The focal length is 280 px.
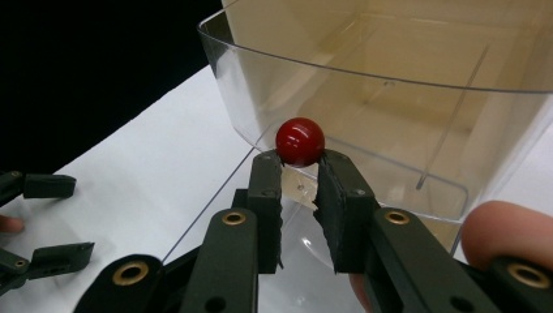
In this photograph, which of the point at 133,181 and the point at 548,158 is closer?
the point at 548,158

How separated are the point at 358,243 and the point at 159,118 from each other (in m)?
0.34

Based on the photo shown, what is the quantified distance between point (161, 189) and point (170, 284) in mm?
237

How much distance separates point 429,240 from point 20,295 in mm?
311

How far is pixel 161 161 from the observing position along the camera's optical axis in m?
0.31

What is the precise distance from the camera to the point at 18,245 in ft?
0.87

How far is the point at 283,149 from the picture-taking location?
0.377 ft

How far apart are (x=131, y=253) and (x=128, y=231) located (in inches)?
0.93

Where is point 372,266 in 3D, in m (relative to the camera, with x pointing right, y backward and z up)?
(0.025, -0.074, -0.029)

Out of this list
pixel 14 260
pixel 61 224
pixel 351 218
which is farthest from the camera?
pixel 61 224

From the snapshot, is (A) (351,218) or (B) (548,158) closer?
(A) (351,218)

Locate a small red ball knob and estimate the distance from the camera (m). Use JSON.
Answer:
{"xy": [300, 141], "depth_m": 0.109}

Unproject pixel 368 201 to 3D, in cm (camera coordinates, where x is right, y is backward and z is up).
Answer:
(2.5, -7.6, -1.2)

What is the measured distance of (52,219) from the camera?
0.920 feet

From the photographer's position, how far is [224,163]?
0.956 feet

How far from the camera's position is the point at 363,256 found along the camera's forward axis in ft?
0.26

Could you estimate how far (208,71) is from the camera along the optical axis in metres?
0.42

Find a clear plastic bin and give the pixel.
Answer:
(391, 98)

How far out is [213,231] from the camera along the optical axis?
67 mm
